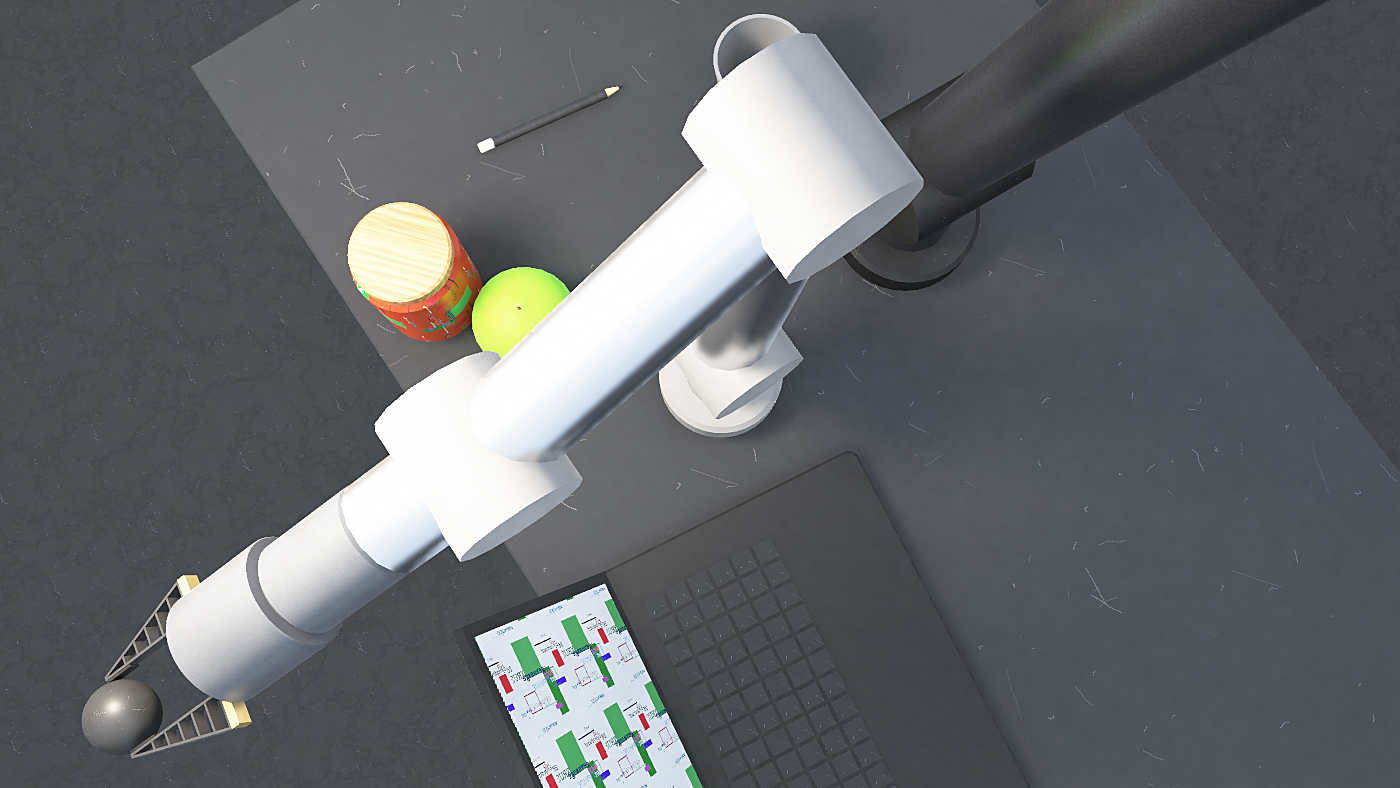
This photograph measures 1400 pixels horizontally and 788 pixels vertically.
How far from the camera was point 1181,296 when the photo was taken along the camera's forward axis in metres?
1.037

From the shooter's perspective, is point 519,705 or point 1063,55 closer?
point 1063,55

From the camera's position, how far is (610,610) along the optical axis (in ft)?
3.147

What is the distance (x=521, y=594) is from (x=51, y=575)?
2.286ft

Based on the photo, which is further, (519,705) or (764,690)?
(764,690)

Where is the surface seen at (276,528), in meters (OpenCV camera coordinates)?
(-0.634, 0.201, 1.885)

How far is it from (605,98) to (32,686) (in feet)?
4.504

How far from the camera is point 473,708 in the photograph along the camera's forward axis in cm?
184.7

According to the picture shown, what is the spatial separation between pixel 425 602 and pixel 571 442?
132.6cm

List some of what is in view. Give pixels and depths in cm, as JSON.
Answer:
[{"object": "pen", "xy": [546, 119], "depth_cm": 104.5}, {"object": "ball", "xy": [121, 716], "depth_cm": 71.2}]

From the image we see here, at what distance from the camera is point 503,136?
104.1 cm

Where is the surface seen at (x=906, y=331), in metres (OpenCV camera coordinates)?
(0.169, -0.051, 1.029)

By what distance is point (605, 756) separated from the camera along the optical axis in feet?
2.820

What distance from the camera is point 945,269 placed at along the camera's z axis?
100.3cm

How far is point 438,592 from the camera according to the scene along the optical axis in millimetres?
1874

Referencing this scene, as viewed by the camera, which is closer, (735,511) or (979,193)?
(979,193)

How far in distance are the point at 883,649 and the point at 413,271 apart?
455mm

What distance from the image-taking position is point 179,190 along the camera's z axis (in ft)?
6.457
